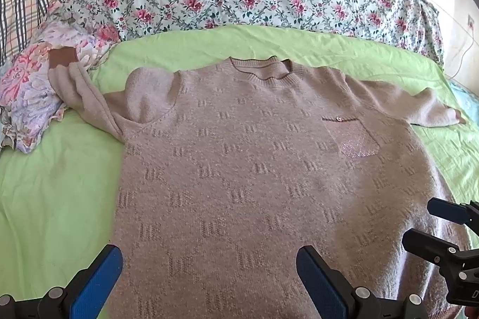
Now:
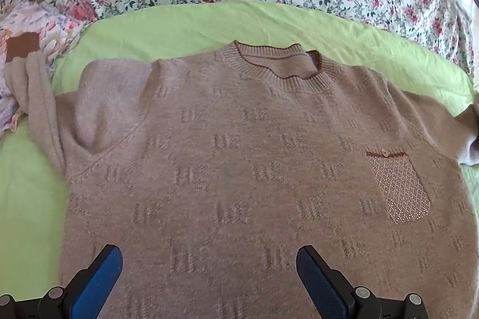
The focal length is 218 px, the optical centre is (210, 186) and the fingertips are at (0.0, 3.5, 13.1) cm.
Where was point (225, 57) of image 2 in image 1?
[223, 68]
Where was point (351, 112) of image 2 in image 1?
[313, 97]
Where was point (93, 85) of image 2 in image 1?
[138, 83]
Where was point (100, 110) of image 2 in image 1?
[142, 100]
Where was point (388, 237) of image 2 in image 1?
[341, 163]
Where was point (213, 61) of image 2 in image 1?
[215, 71]
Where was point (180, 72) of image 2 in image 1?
[194, 79]
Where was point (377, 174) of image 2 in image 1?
[330, 130]
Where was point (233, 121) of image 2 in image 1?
[230, 105]
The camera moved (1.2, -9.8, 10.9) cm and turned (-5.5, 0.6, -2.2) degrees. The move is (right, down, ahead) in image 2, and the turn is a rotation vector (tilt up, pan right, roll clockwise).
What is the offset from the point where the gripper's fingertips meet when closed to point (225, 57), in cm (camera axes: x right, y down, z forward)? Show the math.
In image 1: (223, 68)
Lens distortion: too large to triangulate
Depth ≈ 26.5 cm
Right of the camera ≈ 2.1 cm
Down from the camera ≈ -18.1 cm
Offset = (right, down, depth) - fingertips = (2.1, -18.1, 26.5) - (0.0, 3.5, 13.1) = (2.1, -21.6, 13.4) cm
Between the fingers? no
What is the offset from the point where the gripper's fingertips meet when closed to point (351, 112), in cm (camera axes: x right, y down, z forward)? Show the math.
In image 1: (313, 97)
Lens distortion: too large to triangulate
Depth ≈ 22.7 cm
Right of the camera ≈ 18.2 cm
Down from the camera ≈ -9.6 cm
Offset = (right, down, depth) - fingertips = (18.2, -9.6, 22.7) - (0.0, 3.5, 13.1) = (18.2, -13.1, 9.6) cm
Between the fingers? no
